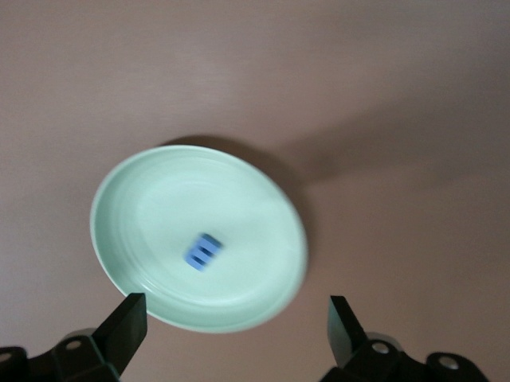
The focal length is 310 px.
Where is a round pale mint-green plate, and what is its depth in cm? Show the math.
Position in the image: (169, 195)
Edge pixels: (99, 189), (298, 288)
Apparent span = √((298 − 99)² + (288 − 189)²) = 222 px
Actual span ≈ 20.0 cm
Depth = focal length × actual span ÷ apparent span = 310 × 20.0 ÷ 222 = 27.9 cm
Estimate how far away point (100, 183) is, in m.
0.30
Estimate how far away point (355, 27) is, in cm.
22.1
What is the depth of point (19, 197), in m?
0.32
